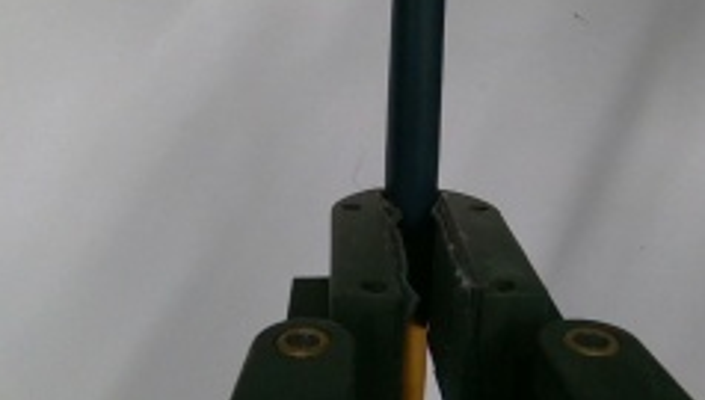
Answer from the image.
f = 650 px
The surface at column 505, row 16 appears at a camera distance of 245 mm.
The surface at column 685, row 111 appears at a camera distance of 238 mm.
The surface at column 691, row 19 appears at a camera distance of 248 mm.
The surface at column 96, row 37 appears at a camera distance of 236 mm.
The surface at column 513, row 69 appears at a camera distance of 239 mm.
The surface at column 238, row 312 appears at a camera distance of 212 mm.
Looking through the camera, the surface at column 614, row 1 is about 249 mm away.
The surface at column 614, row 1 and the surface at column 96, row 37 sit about 193 mm from each other.
